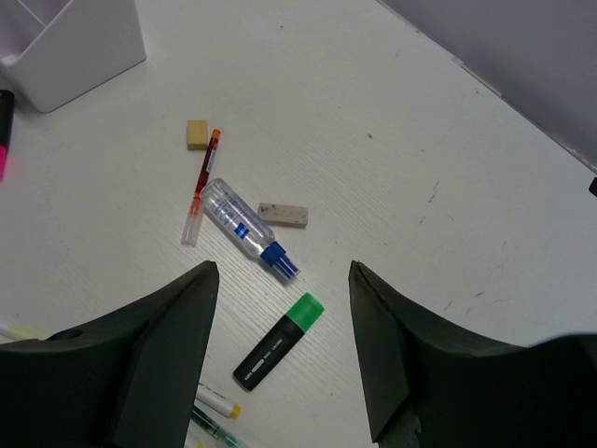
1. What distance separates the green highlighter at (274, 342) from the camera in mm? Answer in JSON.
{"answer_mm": 344}
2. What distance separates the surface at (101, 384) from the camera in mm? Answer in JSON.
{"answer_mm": 63}
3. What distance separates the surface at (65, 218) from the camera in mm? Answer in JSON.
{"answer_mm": 365}
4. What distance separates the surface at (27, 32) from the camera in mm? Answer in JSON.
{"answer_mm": 395}
